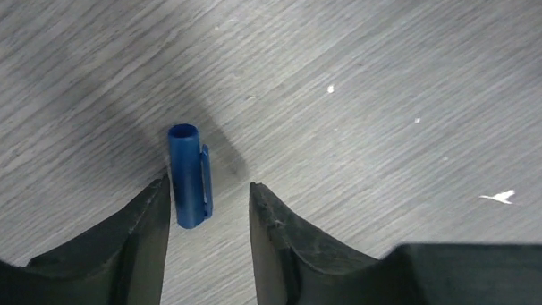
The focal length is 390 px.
Is the marker's width under 0.033 metres? Answer yes or no.
=> Yes
